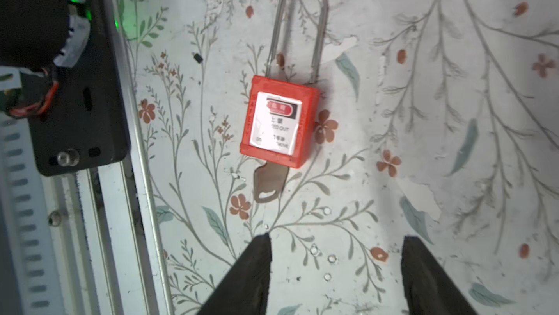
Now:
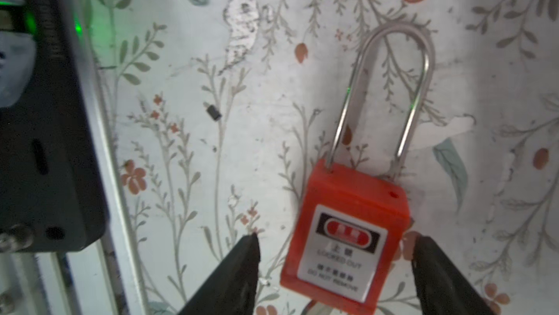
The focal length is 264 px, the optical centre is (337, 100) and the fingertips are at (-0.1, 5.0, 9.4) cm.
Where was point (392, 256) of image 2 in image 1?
[312, 129]
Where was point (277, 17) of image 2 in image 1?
out of view
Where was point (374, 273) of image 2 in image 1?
[296, 132]
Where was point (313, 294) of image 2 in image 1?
[261, 155]
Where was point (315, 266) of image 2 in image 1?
[260, 134]
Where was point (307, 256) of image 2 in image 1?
[255, 129]
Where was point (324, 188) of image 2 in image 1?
[261, 81]
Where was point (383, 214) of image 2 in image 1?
[297, 91]
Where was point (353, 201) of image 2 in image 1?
[279, 86]
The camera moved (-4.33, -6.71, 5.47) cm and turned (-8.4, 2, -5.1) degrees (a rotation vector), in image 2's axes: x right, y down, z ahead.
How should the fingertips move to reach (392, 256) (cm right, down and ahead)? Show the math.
In image 1: (312, 129)
Lens distortion: small
Corrected for the turn = (312, 129) rotated by (8.4, -2, 5.1) degrees = (302, 88)
Parallax in y = 88 - 256 = -168 px
Pixels from centre = 88 - 100 = -12 px
Depth = (focal length * move down - pixels from centre * move ahead) / parallax = (264 * (-6.71) - (-12) * 5.47) / (-168) = (-1771.44 - (-65.64)) / (-168) = -1705.8 / (-168) = 10.2 cm
Right of the camera ≈ 2.1 cm
Down from the camera ≈ 5.7 cm
From the fingertips = (right, down, depth) - fingertips = (2.1, 5.7, 10.2) - (-0.1, 5.0, 9.4) = (2.2, 0.7, 0.8) cm
Would closing now pinch that exact spot? maybe
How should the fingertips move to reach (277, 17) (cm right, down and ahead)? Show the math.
In image 1: out of view, so can't triangulate
Depth by eye ≈ 10.8 cm
Right of the camera ≈ -2.5 cm
Down from the camera ≈ -3.2 cm
From the fingertips = (right, down, depth) - fingertips = (-2.5, -3.2, 10.8) - (-0.1, 5.0, 9.4) = (-2.4, -8.2, 1.4) cm
Would closing now pinch that exact spot? no
